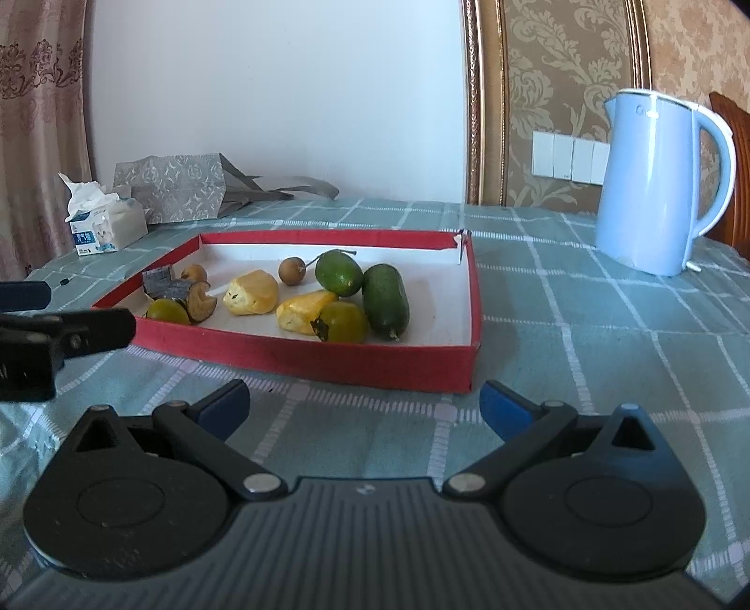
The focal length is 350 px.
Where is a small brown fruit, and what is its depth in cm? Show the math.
Pixel: (293, 270)
Edges: (292, 257), (292, 285)
Apparent size = 285 - 257 = 28 px
True size ≈ 2.7 cm
Depth = focal length × true size / apparent size = 350 × 2.7 / 28 = 33.8 cm
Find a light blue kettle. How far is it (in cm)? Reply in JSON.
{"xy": [649, 223], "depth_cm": 31.9}
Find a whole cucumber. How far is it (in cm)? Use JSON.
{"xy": [384, 295], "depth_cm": 24.7}
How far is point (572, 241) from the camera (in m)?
0.421
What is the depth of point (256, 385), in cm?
21.4
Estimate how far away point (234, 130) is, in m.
0.799
